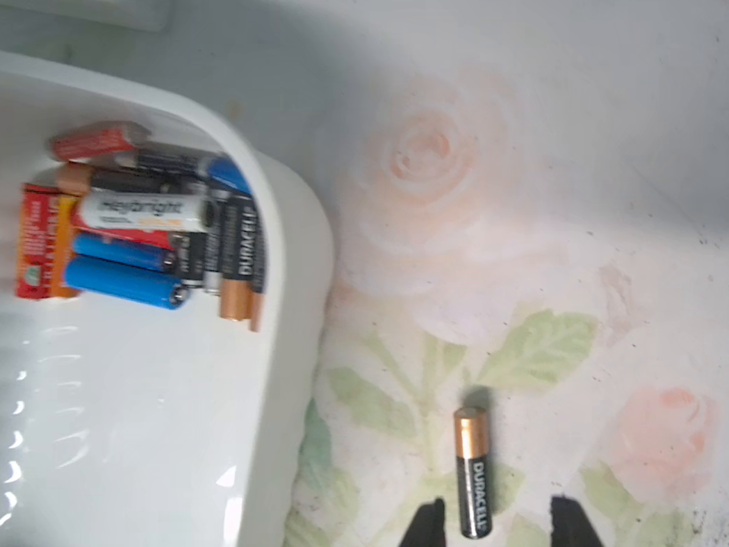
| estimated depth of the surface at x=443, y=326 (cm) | 20.3 |
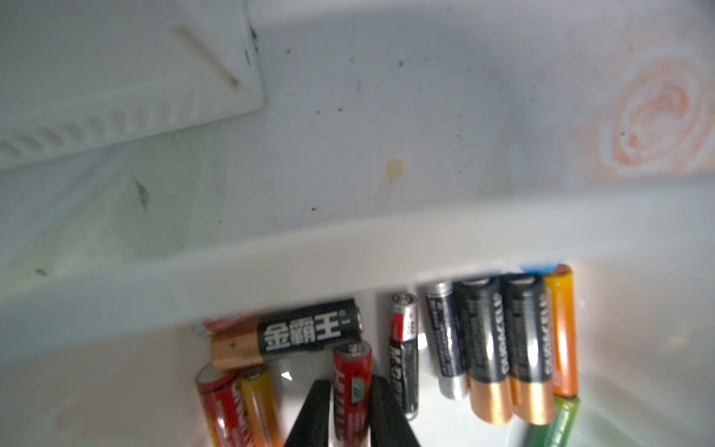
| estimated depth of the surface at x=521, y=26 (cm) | 7.3 |
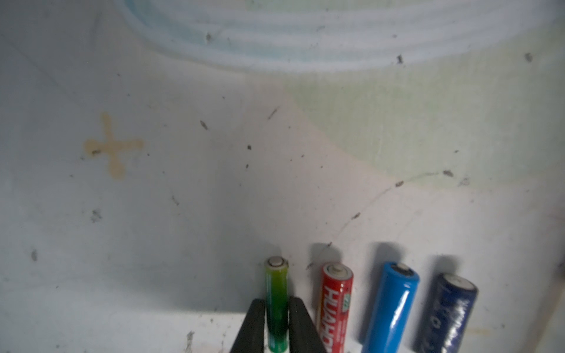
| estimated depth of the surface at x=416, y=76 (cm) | 7.7 |
